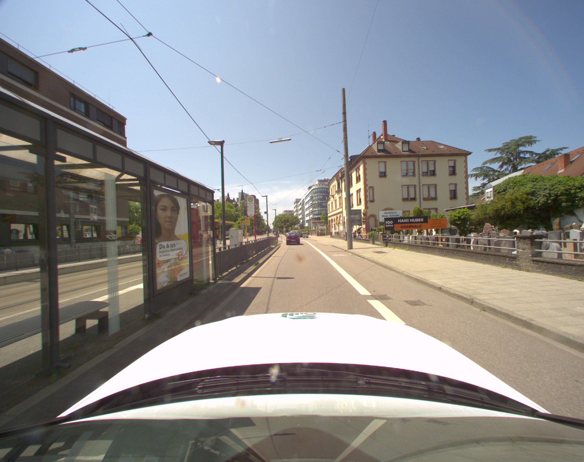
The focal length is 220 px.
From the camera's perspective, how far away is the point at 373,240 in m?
19.1

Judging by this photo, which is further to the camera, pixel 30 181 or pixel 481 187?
pixel 481 187

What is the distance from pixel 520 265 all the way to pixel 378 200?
24.5m

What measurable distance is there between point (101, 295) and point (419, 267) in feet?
30.5

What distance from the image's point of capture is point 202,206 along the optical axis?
5.68 metres

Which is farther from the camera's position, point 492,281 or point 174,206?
point 492,281

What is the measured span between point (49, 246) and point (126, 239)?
31.6 m

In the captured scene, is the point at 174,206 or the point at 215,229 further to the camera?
the point at 215,229

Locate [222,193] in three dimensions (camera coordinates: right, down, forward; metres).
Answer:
(-2.60, -1.25, 7.69)

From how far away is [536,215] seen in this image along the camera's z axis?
16.7 meters

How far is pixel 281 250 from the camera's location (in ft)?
58.0

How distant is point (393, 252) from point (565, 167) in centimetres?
3633

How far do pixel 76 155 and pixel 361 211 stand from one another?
30.2 meters

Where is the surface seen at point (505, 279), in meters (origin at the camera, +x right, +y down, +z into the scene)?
(5.36, 1.25, 5.60)

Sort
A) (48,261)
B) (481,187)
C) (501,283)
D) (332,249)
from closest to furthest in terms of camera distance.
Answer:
(48,261) < (501,283) < (332,249) < (481,187)

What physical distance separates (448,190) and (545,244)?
1075 inches

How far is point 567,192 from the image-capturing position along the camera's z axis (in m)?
14.1

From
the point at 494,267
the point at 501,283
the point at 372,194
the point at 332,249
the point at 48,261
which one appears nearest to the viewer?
the point at 48,261

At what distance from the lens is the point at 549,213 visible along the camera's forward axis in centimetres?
1562

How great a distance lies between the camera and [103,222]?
1000 inches

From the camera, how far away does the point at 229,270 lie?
7.87m

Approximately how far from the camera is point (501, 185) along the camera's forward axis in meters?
18.1

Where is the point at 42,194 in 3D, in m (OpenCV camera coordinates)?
(-2.54, -0.35, 2.19)
